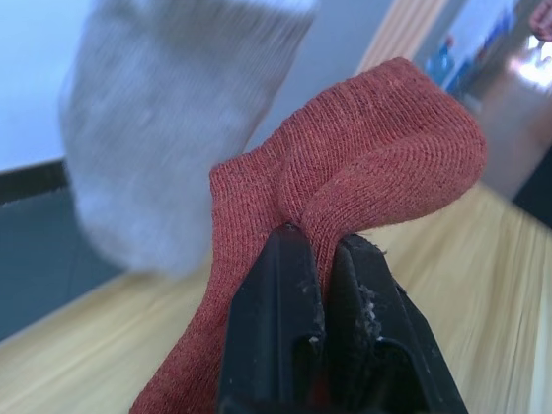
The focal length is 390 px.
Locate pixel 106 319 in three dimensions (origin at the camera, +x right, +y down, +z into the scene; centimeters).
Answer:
(-9.0, 5.9, 20.5)

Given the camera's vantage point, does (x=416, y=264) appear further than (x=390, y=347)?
Yes

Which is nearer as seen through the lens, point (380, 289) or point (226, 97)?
point (380, 289)

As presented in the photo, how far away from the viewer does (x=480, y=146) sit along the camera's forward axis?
0.10 metres

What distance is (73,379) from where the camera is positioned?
18.1 centimetres

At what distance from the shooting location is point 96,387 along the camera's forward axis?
18.2 cm

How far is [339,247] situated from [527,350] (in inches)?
11.29

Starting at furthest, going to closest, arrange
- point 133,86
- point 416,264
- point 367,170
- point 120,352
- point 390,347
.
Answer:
point 416,264, point 120,352, point 133,86, point 367,170, point 390,347

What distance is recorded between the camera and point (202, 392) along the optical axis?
0.08m

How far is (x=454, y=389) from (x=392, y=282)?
0.069 ft

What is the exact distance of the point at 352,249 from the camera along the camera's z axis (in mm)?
81

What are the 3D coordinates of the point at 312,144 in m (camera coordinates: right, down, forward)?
(0.009, -0.016, 0.103)

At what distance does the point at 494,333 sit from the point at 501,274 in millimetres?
87

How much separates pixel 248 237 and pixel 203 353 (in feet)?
0.10

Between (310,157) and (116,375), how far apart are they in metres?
0.15

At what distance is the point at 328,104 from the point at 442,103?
0.03m

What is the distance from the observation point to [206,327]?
91 mm

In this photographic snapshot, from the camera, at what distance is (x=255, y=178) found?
111 millimetres

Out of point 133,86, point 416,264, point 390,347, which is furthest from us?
point 416,264

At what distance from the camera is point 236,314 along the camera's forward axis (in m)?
0.07

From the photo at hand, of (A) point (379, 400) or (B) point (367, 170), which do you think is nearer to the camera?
(A) point (379, 400)

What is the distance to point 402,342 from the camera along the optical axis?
2.40 inches

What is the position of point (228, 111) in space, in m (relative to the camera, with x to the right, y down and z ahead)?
(-0.017, -0.034, 0.139)
